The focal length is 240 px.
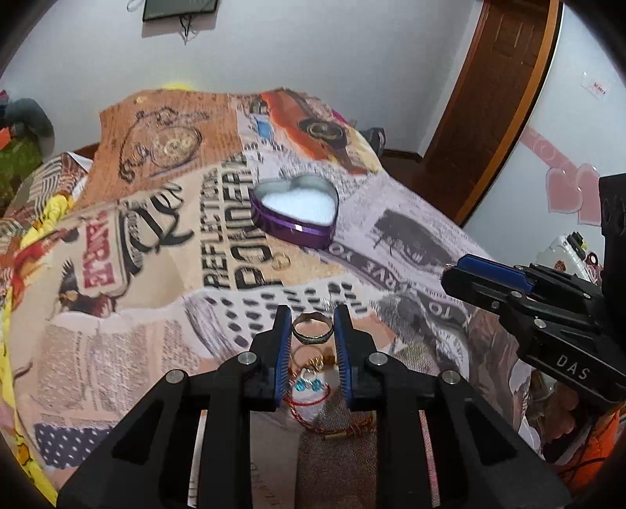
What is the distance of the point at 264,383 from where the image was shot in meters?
0.07

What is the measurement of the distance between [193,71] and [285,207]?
131.8cm

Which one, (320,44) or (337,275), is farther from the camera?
(320,44)

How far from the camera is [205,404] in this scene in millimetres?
63

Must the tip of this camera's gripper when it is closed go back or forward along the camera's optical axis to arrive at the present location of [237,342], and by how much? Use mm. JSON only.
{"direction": "forward", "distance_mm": 25}

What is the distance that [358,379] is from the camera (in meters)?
0.07

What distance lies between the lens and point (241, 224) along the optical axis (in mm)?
260

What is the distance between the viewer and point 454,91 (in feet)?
4.75

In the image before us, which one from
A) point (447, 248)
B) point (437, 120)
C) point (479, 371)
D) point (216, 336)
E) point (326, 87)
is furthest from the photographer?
point (437, 120)

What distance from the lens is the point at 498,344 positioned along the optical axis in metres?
0.21

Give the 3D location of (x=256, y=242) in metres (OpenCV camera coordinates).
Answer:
(-0.058, -0.010, 0.244)

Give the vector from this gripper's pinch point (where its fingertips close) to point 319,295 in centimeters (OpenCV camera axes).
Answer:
(0.6, 0.3, 8.1)

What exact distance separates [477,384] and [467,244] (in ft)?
0.69

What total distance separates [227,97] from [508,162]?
125.8 cm

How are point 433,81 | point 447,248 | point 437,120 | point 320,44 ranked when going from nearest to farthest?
point 447,248, point 320,44, point 433,81, point 437,120

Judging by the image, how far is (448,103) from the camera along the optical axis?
1550 millimetres

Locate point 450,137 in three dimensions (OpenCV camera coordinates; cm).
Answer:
(118.0, -98.5, 165.5)

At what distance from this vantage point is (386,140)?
185.3cm

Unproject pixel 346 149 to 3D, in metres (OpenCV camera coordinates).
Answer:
(0.097, -0.298, 0.653)

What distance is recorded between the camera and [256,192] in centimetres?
25.4

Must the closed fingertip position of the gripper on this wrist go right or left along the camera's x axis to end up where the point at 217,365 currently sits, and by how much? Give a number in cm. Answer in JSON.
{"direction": "left", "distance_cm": 6.2}

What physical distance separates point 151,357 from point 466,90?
2307 millimetres

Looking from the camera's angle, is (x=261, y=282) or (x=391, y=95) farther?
(x=391, y=95)

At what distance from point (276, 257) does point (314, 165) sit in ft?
0.66

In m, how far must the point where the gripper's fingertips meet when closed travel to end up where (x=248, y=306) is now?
0.07

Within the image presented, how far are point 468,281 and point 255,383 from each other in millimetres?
123

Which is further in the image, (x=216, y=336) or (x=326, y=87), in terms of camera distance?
(x=326, y=87)
